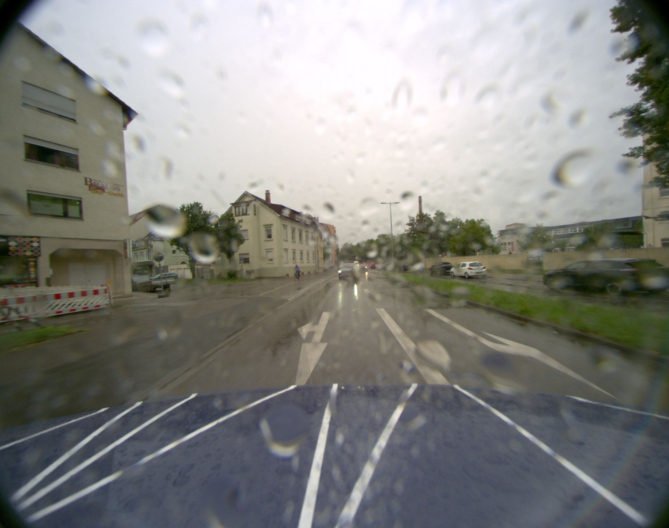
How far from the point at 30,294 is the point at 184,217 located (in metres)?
23.4

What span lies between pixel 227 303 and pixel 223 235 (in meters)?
19.1

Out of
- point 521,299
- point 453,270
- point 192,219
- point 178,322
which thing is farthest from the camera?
point 192,219

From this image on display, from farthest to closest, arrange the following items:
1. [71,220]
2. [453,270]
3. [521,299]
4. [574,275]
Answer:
1. [453,270]
2. [71,220]
3. [574,275]
4. [521,299]

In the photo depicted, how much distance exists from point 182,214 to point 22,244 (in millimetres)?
20342

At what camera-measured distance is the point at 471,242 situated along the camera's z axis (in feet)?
112

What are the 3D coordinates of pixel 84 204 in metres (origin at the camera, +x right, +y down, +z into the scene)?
(-14.56, -3.57, 13.59)

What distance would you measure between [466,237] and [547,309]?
2975 cm

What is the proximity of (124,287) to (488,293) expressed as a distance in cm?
2069

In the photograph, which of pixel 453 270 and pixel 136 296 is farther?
pixel 453 270

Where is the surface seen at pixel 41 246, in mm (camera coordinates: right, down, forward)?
(-15402, -1077, 12296)

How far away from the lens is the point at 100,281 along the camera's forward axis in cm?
1549

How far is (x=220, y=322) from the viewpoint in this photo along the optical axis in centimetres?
711

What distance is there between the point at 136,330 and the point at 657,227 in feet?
200

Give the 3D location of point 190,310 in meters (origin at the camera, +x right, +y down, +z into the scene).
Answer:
(-5.88, 1.78, 9.48)

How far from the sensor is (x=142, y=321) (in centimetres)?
780

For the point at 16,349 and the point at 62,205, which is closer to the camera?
the point at 16,349

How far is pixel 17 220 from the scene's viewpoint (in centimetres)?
1164

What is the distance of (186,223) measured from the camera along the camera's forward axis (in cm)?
3166

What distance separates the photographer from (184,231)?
32.1m

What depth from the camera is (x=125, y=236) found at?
1514 centimetres

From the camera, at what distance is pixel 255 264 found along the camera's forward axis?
33621 mm

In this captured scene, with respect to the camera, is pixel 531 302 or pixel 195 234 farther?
pixel 195 234
